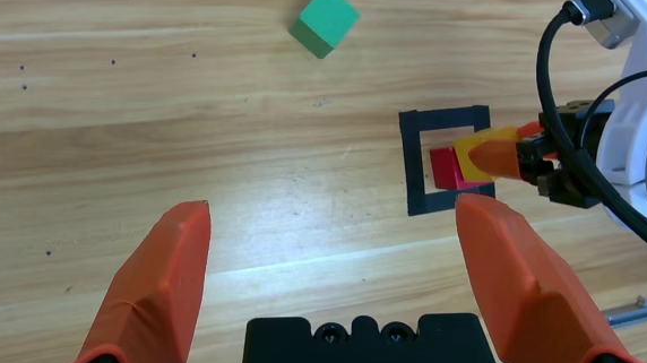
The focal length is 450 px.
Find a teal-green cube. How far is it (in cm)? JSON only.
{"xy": [327, 19], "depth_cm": 37.4}
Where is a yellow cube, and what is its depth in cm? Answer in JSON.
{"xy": [465, 158], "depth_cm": 39.6}
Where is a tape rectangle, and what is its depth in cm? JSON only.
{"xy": [414, 162], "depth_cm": 44.1}
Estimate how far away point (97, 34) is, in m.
0.369
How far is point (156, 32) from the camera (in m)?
0.379
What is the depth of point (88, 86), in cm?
36.8
